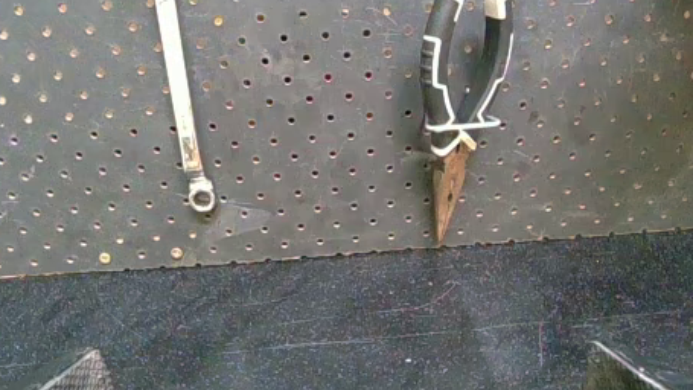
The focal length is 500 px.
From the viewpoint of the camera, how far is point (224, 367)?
0.950ft

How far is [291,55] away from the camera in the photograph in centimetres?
31.3

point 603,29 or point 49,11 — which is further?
point 603,29

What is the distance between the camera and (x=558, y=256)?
362mm

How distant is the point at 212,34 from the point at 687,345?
337 mm

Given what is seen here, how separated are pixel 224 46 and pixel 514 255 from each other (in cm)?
25.0

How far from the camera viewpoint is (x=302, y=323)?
0.318 m

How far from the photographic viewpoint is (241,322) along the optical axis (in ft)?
1.053

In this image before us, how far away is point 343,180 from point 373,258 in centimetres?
6.5

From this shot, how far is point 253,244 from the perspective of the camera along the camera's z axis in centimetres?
36.6

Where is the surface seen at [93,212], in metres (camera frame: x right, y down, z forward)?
(-0.180, 0.012, 0.345)

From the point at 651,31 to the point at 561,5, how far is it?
0.212 ft

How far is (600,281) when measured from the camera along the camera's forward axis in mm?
337

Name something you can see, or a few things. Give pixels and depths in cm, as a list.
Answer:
- long steel wrench [174,63]: 30.5 cm

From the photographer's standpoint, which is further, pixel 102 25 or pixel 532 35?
pixel 532 35

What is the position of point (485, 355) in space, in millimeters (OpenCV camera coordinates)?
(81, 94, 290)

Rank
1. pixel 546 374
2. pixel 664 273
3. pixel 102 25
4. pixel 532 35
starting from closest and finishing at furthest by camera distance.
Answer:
pixel 546 374
pixel 102 25
pixel 532 35
pixel 664 273

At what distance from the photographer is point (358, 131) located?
1.103ft
